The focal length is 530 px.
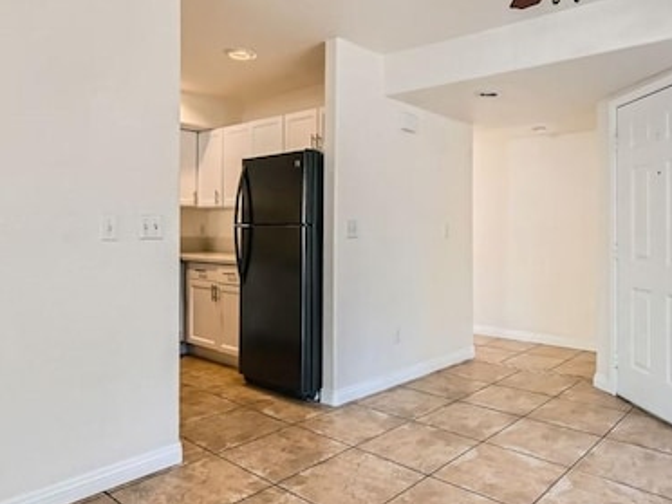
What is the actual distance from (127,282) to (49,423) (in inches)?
24.6

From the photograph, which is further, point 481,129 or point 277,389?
point 481,129

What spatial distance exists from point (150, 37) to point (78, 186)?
2.55ft

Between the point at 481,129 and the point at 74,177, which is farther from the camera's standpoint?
the point at 481,129

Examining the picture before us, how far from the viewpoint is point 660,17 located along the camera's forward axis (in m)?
2.37

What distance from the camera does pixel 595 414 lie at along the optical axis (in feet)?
10.3

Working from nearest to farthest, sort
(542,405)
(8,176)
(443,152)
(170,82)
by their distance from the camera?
(8,176)
(170,82)
(542,405)
(443,152)

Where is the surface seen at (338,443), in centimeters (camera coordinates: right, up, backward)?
(4, -103, -292)

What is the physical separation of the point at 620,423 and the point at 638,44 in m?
2.17

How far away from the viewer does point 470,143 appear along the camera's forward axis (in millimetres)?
4581

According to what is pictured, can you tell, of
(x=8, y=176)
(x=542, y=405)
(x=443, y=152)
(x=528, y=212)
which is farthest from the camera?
(x=528, y=212)

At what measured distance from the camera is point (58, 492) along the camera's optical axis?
2406 mm

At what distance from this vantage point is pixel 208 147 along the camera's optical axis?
16.9 ft

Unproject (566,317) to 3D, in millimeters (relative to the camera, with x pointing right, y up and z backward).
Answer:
(2256, -635, -4877)

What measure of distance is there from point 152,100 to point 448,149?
2511 mm

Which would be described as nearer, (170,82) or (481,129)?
(170,82)

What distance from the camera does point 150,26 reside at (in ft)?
8.41

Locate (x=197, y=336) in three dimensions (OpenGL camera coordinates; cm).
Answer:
(-116, -73, -489)

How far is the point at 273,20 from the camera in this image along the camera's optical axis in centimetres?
317

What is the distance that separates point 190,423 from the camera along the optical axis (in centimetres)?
332

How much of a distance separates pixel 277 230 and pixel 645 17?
2551 millimetres

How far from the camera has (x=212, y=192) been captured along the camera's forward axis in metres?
5.12

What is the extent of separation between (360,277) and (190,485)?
1.61 m
